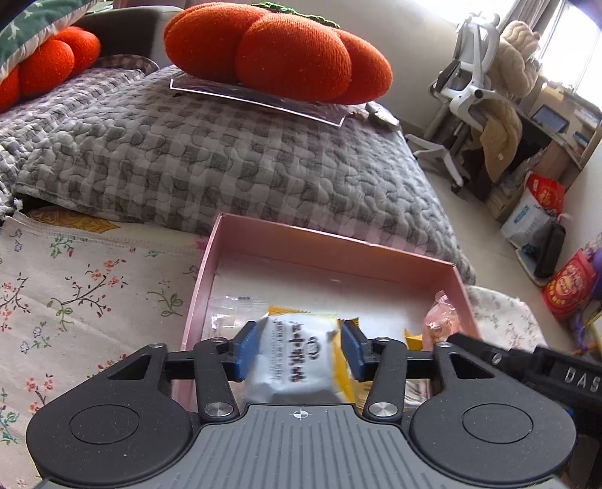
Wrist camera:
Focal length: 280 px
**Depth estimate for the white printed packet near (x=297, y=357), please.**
~15.5 cm.

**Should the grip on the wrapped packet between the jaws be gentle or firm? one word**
Gentle

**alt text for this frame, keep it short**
Gripper over snack packets in a box

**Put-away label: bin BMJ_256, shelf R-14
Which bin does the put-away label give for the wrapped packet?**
The label gives bin BMJ_256.

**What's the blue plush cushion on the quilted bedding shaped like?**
It's orange-red, shaped like a pumpkin

